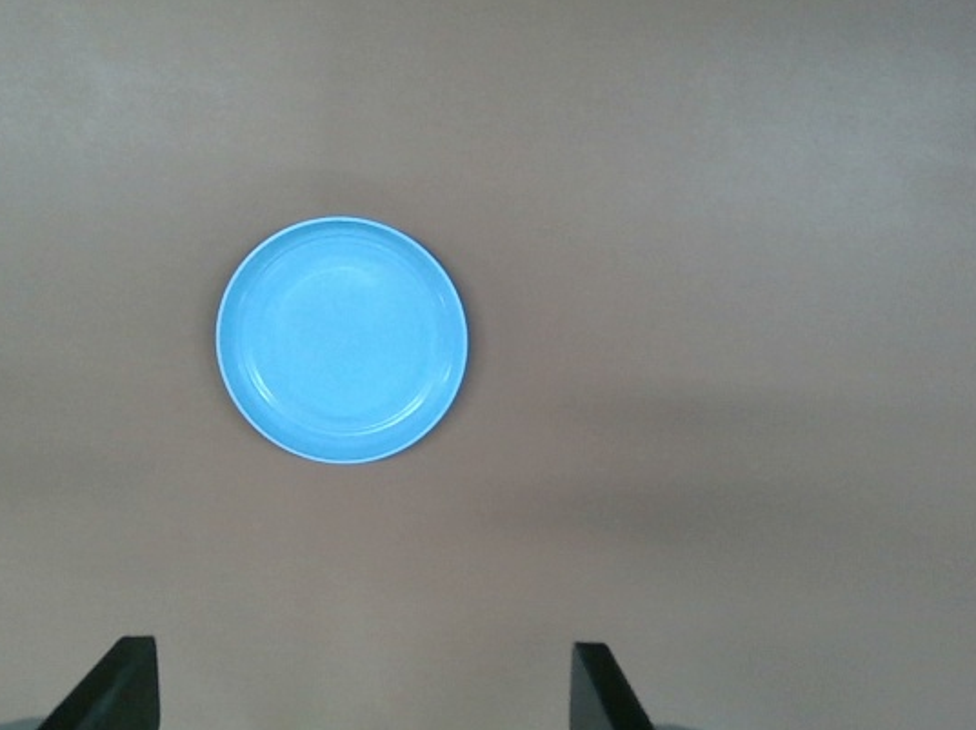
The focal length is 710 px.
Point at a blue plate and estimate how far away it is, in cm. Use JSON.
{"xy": [342, 336], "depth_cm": 57.5}
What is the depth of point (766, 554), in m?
0.632
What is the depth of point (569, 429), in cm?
60.1
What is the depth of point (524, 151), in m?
0.544
